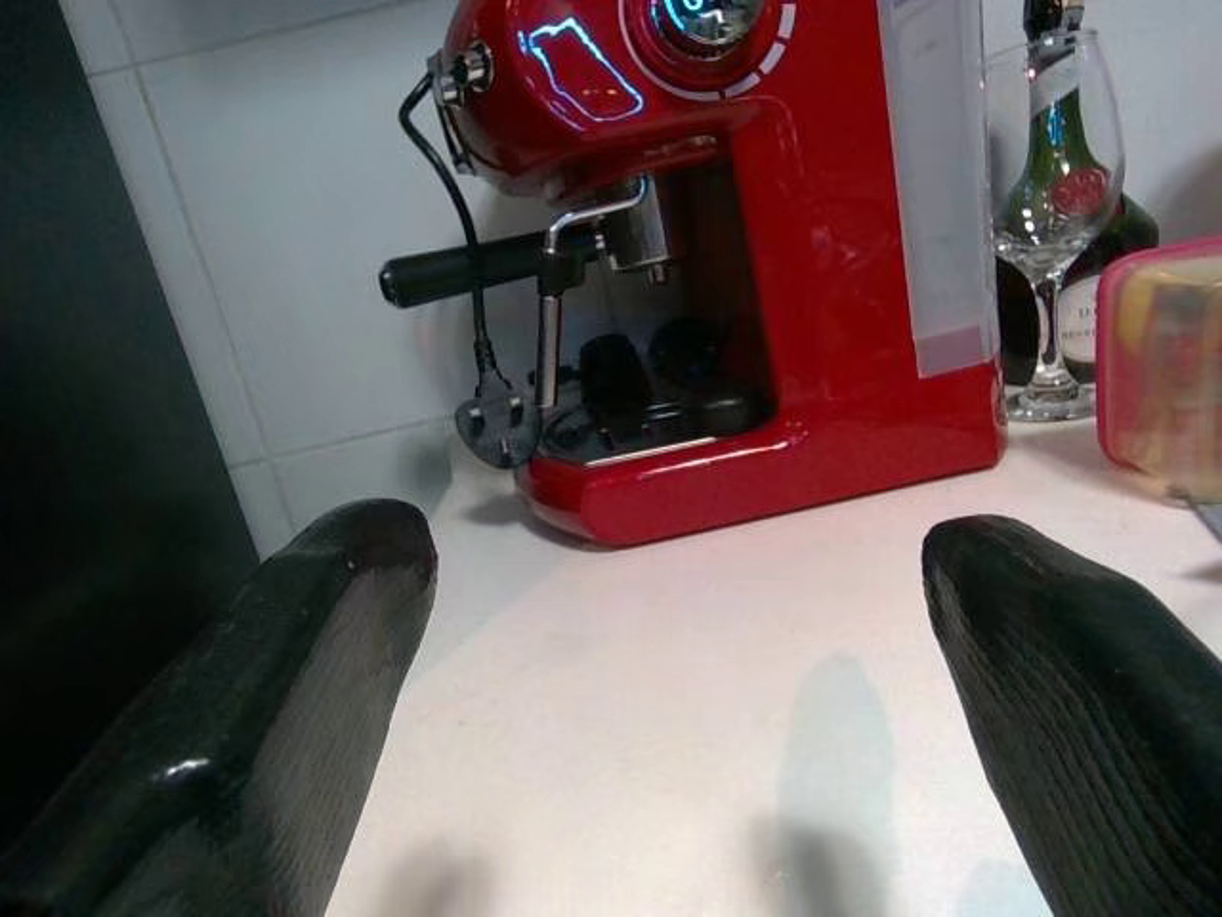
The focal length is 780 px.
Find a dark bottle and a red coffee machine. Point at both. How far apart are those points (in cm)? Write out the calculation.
Dark bottle: pixel (1131, 230), depth ≈ 46.5 cm
Red coffee machine: pixel (774, 157), depth ≈ 34.2 cm
Difference in the image plane ≈ 24.1 cm
Depth difference = 46.5 − 34.2 = 12.3 cm
Total distance = √(difference in the image plane² + depth difference²) = √(24.1² + 12.3²) = 27.1 cm
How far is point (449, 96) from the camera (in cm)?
35.5
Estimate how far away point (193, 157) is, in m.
0.55
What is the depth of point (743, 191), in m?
0.35
